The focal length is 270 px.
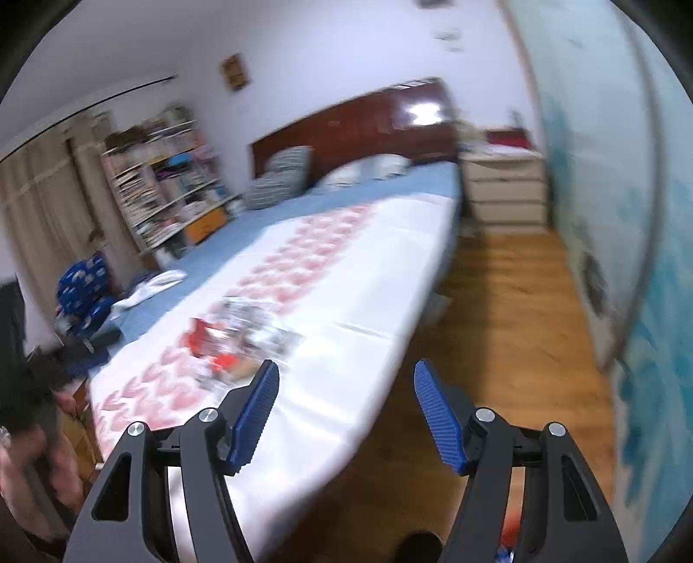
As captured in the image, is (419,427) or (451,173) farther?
(451,173)

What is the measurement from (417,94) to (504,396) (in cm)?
185.4

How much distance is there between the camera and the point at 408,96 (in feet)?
4.733

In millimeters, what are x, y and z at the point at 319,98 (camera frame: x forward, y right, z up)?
(1757, -228, 1653)

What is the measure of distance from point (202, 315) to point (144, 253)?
207.2 cm

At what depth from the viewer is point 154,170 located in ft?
6.459

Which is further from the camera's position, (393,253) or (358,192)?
(358,192)

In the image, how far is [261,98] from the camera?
1.920 meters

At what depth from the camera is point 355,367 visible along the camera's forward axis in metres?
0.390

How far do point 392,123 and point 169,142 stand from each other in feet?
7.630

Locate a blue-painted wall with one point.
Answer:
(627, 217)

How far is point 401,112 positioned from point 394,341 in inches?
69.71

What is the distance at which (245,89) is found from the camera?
1895mm

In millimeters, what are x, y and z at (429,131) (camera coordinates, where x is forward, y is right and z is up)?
(1480, 555, 1118)

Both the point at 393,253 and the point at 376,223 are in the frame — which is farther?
the point at 376,223

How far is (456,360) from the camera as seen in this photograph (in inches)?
35.70

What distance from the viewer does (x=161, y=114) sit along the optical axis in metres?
1.913

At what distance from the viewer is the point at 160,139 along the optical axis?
1.945 m
